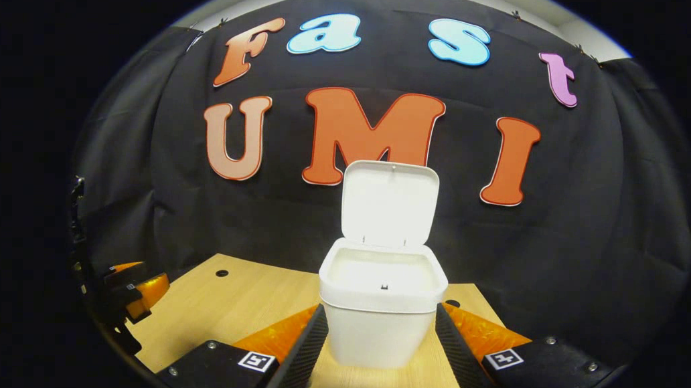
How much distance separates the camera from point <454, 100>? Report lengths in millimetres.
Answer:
453 millimetres
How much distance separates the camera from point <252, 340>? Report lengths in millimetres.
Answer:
82 millimetres
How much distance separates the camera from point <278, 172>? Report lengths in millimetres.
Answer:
600 millimetres
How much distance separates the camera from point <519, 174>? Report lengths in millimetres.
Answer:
458 millimetres
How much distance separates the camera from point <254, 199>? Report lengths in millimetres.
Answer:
648 millimetres
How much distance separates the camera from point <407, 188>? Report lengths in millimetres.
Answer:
402 millimetres
